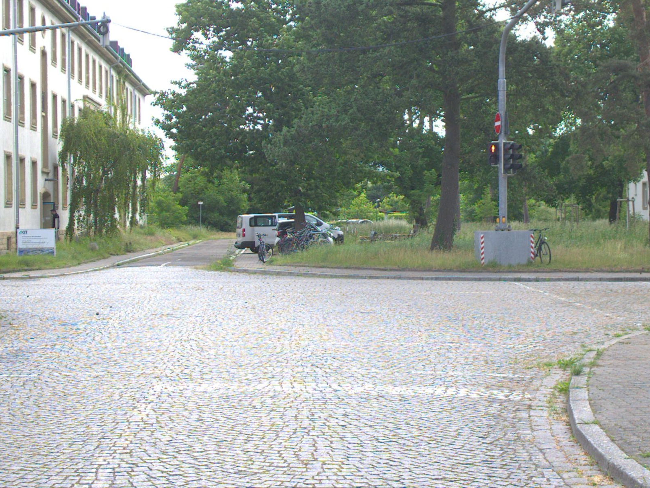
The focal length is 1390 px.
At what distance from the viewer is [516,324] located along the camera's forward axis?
2015cm

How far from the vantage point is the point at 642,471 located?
27.1 feet

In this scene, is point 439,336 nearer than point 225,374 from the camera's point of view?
No

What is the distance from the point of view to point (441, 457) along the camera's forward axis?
924 centimetres

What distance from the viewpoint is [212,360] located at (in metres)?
15.1

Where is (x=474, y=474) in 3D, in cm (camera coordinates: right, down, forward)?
(93, 142, 864)

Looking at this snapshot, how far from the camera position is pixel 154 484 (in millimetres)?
8082

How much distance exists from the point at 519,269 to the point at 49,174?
32029 mm

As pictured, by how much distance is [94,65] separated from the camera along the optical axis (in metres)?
77.7

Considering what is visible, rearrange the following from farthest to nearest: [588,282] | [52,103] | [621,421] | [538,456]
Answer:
[52,103] > [588,282] > [621,421] > [538,456]

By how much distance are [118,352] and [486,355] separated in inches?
167

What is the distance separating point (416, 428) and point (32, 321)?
11819 millimetres

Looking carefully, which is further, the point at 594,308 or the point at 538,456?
the point at 594,308

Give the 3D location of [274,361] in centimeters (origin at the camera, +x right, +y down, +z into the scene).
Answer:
(-54, 124, 1484)

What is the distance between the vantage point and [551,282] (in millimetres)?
31960

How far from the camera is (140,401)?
11678 millimetres

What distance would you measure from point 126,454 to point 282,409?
2.27 m

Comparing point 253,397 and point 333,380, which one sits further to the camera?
point 333,380

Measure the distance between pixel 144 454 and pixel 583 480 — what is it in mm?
2793

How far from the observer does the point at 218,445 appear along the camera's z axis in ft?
31.2

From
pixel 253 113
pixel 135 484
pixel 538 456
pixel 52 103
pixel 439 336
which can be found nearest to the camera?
pixel 135 484

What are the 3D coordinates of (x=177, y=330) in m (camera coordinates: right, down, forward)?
(-2.02, 1.17, 19.04)

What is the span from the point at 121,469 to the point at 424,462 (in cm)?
195
